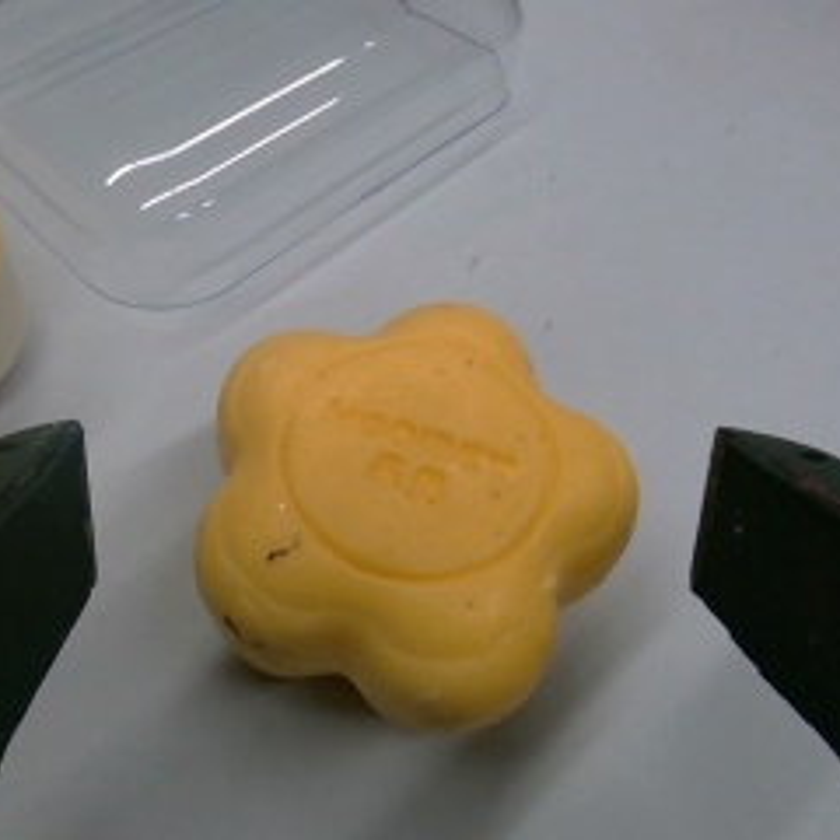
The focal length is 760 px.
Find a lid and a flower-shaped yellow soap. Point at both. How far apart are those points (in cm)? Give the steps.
Lid: pixel (187, 127), depth ≈ 19.2 cm
Flower-shaped yellow soap: pixel (425, 505), depth ≈ 10.0 cm
Gap in the image plane ≈ 9.8 cm
Depth gap = 19.2 − 10.0 = 9.2 cm
Straight-line distance = √(gap in the image plane² + depth gap²) = √(9.8² + 9.2²) = 13.4 cm
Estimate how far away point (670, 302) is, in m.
0.165
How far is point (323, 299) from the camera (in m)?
0.163
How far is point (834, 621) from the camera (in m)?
0.072
